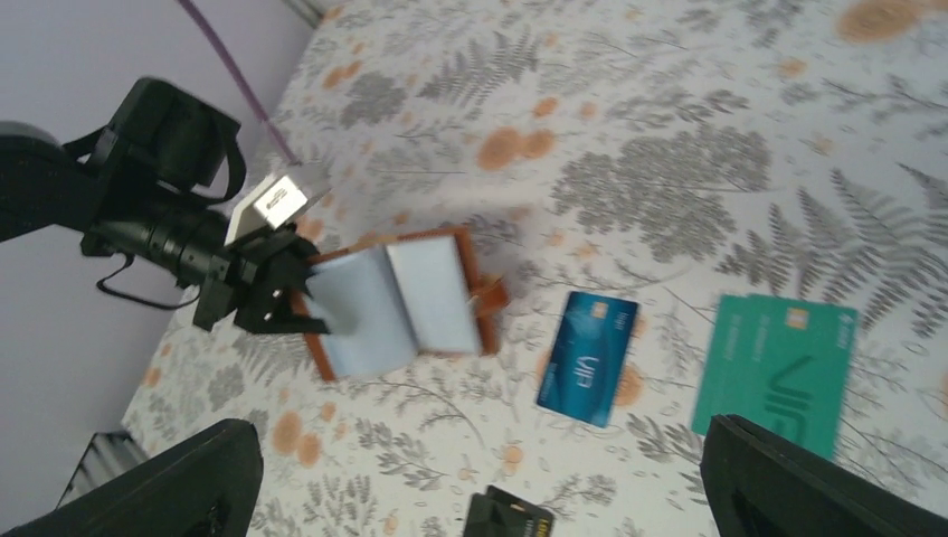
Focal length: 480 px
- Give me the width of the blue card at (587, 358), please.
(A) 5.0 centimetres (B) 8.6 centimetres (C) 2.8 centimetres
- A
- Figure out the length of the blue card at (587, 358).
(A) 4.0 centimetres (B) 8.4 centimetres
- B
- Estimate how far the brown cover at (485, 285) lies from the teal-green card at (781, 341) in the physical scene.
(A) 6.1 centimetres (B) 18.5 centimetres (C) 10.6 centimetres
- B
